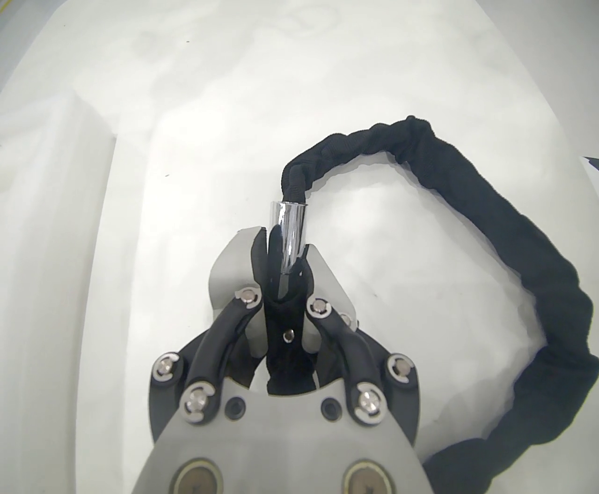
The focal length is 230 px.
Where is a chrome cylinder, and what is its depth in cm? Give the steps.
Position in the image: (288, 216)
Endpoints: (284, 295), (288, 202)
Size in pixels = √((288 − 284)² + (295 − 202)²) = 93 px
Physical size ≈ 5.0 cm
Distance = focal length × physical size ÷ size in pixels = 230 × 5.0 ÷ 93 = 12.4 cm
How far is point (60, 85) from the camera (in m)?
0.22
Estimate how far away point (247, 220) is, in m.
0.15
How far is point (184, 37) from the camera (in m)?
0.23
